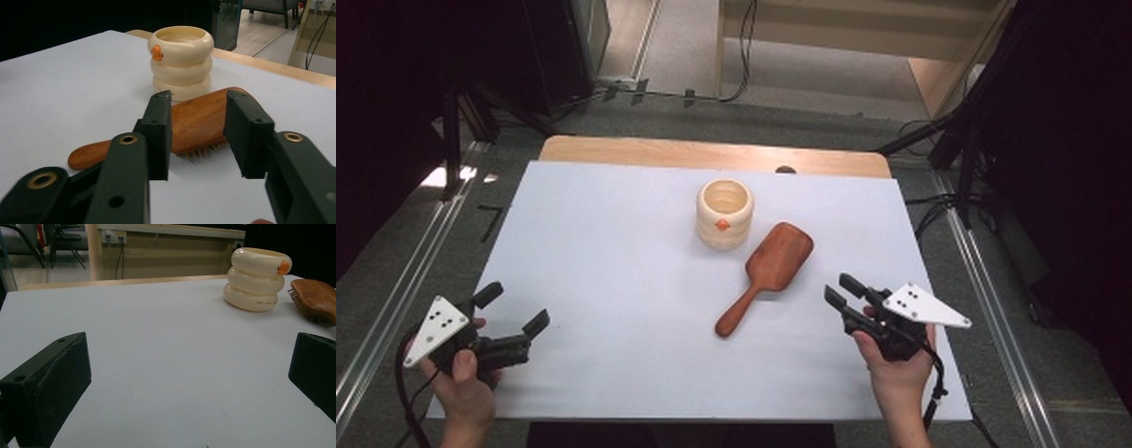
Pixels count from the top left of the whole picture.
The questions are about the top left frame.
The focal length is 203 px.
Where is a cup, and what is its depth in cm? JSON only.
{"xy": [181, 60], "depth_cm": 29.9}
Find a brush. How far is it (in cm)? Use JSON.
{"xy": [197, 120], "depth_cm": 24.1}
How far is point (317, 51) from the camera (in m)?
1.353
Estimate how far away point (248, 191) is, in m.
0.214
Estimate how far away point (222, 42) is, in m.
1.901
